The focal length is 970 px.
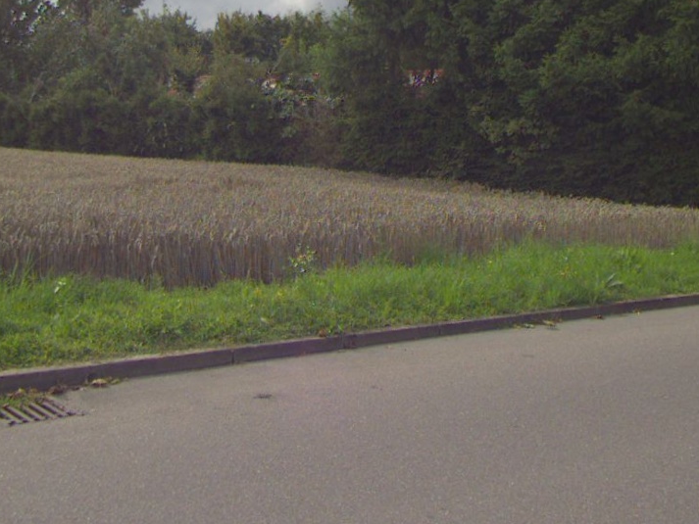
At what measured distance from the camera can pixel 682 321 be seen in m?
8.71

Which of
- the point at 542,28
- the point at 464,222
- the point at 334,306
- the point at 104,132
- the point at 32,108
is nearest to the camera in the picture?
the point at 334,306

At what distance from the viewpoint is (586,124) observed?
22.5 meters

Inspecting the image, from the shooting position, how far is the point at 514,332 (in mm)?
8023

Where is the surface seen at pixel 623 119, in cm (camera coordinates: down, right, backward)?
(-300, 575, -2170)

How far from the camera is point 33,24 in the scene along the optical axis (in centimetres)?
4044

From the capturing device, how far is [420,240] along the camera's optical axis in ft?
34.4

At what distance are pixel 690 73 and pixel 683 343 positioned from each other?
14190mm

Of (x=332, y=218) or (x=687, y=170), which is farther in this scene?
(x=687, y=170)

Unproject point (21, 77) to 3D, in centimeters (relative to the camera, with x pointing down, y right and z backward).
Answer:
(-827, -1550, -4345)

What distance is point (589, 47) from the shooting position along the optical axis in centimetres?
2176

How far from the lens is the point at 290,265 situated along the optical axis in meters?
8.45

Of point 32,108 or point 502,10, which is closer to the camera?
point 502,10

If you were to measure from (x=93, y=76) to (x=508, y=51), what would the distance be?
1974cm

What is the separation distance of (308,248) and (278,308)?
2135mm

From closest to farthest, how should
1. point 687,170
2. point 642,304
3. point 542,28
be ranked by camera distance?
1. point 642,304
2. point 687,170
3. point 542,28

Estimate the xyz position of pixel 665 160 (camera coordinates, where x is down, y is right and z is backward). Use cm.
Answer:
(-213, 656, -2171)

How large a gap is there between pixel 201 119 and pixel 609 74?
13359 millimetres

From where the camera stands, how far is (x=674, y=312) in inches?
365

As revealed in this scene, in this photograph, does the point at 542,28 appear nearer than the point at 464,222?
No

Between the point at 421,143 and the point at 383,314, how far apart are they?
18058mm

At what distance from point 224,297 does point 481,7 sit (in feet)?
59.9

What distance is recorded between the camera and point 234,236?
29.2ft
